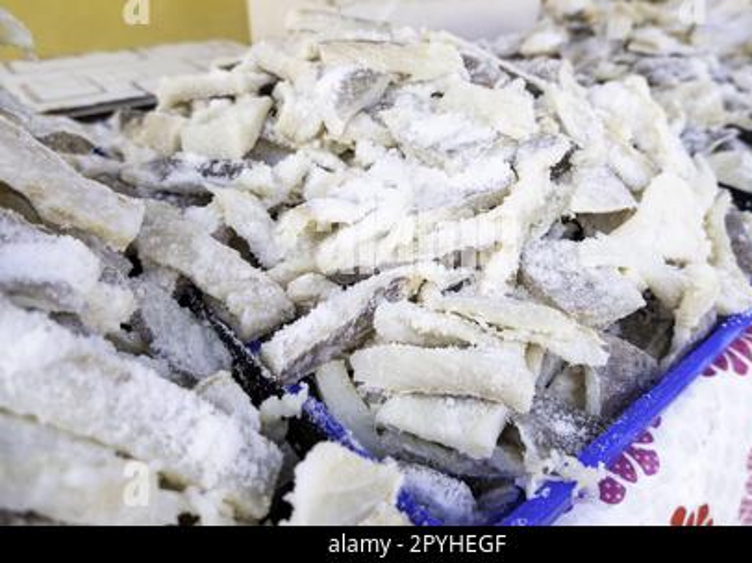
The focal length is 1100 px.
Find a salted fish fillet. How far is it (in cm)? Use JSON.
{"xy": [341, 321], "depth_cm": 87.7}
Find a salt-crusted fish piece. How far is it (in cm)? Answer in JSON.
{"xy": [447, 373], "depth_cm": 83.7}
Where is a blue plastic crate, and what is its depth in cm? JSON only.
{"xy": [630, 417], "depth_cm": 86.8}
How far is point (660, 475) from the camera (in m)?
0.926
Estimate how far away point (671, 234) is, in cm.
101.1
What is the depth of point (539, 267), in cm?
93.2
